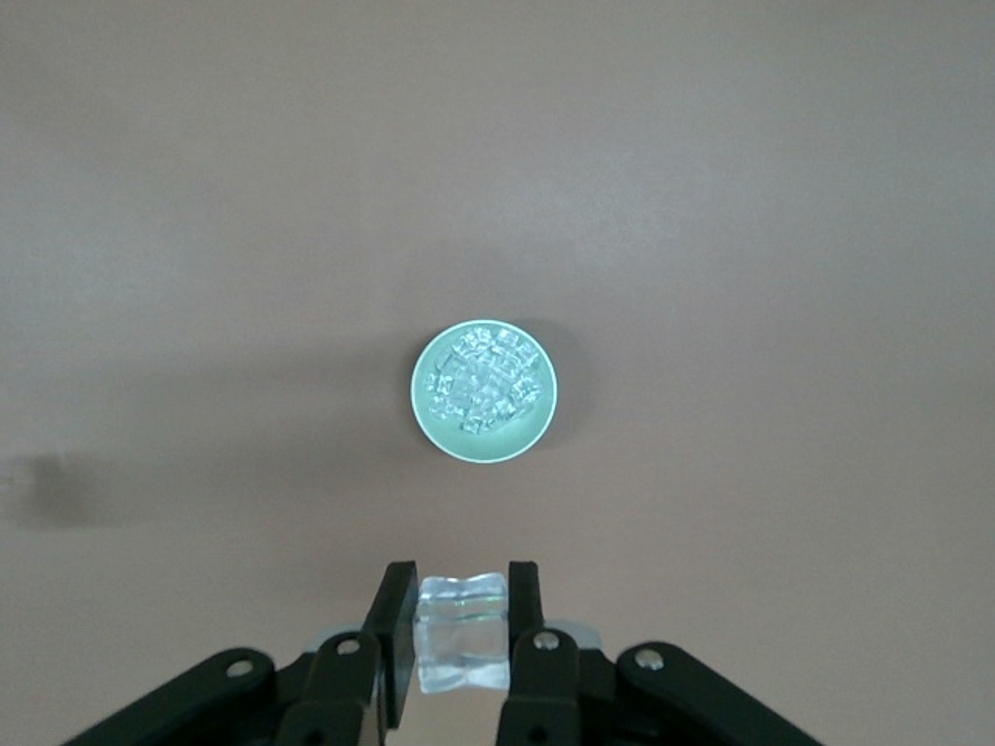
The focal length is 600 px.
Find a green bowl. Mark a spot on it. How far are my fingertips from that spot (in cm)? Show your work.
Where the fingertips would meet: at (461, 594), depth ≈ 16.4 cm
Green bowl: at (509, 442), depth ≈ 57.7 cm
Forward = object depth - fingertip depth = 57.7 - 16.4 = 41.3 cm
Right of the fingertips ≈ 1.9 cm
Down from the fingertips ≈ 0.4 cm
Straight-line distance = √(forward² + right² + down²) = √(41.3² + 1.9² + 0.4²) = 41.3 cm
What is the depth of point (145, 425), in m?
0.61
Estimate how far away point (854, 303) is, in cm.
58.8
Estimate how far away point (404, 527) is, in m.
0.63
